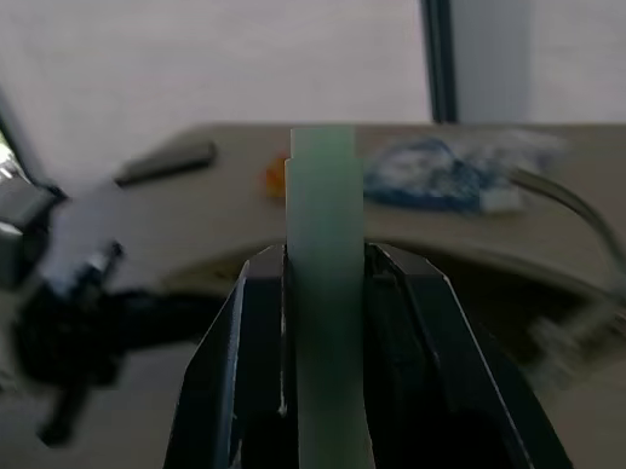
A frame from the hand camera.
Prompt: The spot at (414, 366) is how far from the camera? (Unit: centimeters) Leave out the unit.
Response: 6.5

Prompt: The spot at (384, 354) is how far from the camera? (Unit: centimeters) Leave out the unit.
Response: 6.8

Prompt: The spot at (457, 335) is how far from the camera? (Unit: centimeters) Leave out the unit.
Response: 6.8

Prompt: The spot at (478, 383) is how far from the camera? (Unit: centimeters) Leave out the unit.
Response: 6.3

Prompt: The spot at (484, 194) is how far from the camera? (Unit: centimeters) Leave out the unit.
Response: 41.4

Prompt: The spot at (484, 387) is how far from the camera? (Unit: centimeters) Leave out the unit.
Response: 6.3

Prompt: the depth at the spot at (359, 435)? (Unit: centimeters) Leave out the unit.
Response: 9.2

